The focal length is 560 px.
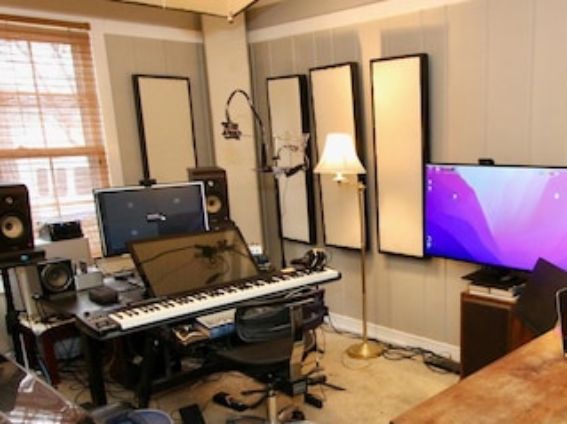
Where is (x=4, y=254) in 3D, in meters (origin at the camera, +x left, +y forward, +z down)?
(1.39, 3.14, 0.24)

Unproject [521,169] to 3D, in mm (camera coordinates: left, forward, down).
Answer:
(-1284, 2880, -234)

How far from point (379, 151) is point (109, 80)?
78.4 inches

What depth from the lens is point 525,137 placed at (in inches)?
119

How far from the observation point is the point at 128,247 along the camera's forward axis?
10.1 ft

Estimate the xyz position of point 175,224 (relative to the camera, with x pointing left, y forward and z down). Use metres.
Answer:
(0.66, 3.72, 0.10)

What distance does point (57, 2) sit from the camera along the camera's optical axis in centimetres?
414

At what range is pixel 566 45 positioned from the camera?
2.80 meters

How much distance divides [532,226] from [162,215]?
223 centimetres

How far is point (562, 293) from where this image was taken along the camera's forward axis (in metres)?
1.80

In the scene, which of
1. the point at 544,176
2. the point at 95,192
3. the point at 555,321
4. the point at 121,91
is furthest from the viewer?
the point at 121,91

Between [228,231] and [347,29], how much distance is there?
1645mm

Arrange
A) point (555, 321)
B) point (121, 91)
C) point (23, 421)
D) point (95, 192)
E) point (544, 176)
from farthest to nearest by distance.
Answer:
point (121, 91)
point (95, 192)
point (544, 176)
point (555, 321)
point (23, 421)

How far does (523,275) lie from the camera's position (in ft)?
9.99

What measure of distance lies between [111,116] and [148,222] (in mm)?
1113

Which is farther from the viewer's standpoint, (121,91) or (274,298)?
(121,91)

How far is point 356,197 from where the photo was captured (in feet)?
13.1

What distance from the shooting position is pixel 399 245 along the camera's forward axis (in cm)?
376

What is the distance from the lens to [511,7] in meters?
3.02

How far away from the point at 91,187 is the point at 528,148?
3.02 metres

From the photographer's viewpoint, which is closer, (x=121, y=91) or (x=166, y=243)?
(x=166, y=243)

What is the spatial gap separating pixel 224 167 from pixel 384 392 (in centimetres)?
230

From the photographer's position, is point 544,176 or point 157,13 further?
point 157,13
